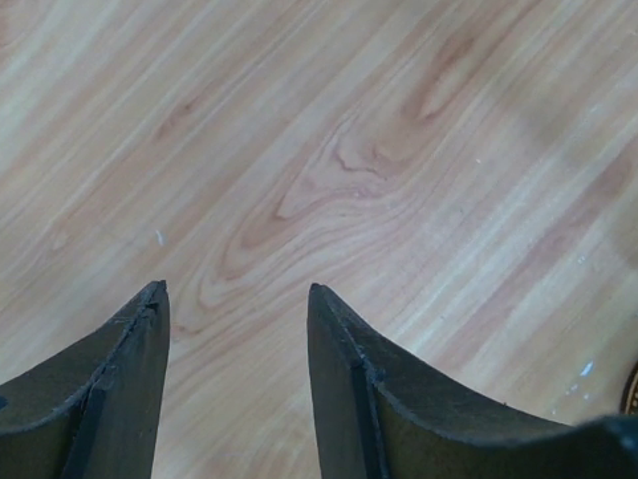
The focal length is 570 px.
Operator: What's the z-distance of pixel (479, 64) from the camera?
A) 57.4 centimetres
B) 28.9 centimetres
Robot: B)
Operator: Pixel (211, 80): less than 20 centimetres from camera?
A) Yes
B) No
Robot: B)
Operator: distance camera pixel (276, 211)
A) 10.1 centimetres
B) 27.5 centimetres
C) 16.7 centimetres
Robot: B)
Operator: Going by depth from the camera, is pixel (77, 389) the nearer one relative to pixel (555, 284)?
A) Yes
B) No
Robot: A)
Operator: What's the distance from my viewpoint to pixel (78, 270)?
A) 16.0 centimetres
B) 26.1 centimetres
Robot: B)
